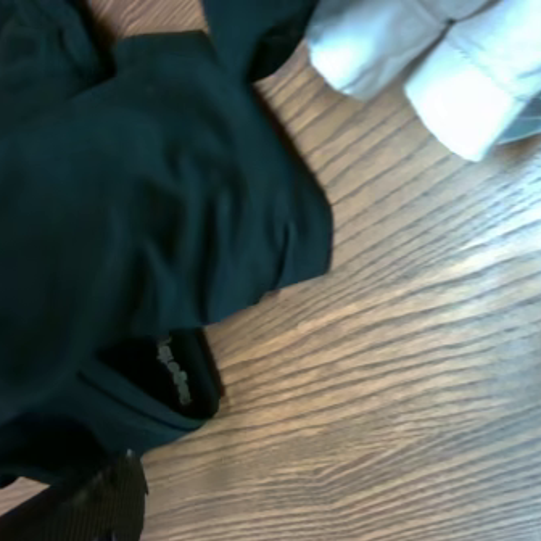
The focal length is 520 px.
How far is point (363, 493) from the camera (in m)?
0.26
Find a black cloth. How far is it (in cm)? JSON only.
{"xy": [118, 208], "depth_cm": 25.6}
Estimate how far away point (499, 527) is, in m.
0.23
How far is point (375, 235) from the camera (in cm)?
24.1
